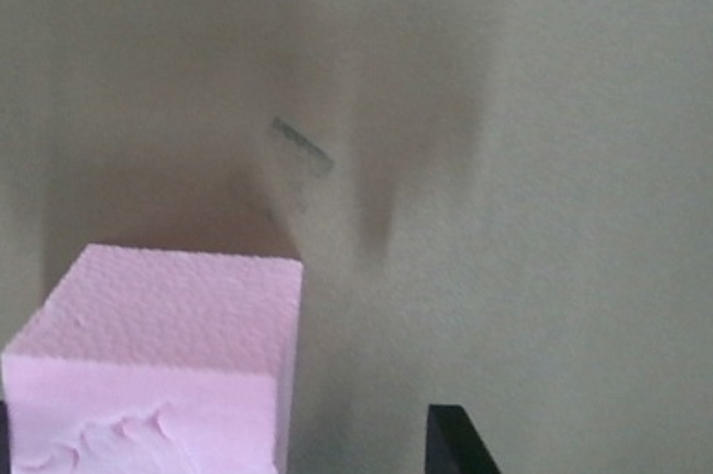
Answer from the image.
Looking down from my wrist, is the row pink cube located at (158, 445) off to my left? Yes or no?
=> yes
